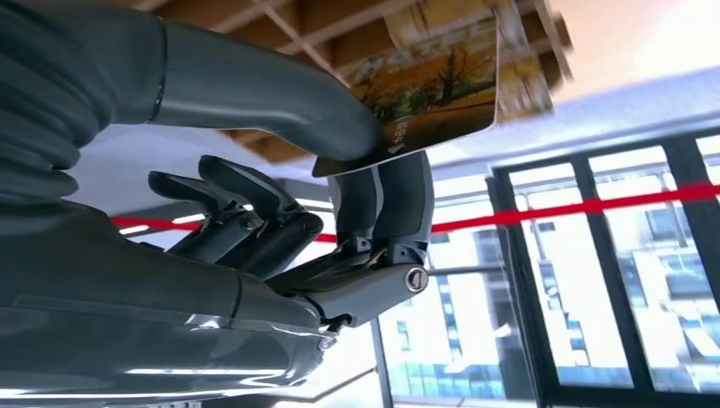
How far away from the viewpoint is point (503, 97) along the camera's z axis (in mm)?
186

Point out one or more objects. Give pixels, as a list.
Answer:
- card (429, 85)

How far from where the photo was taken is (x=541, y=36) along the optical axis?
0.163m

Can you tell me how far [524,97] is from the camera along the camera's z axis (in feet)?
0.602

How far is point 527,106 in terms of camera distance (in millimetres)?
184
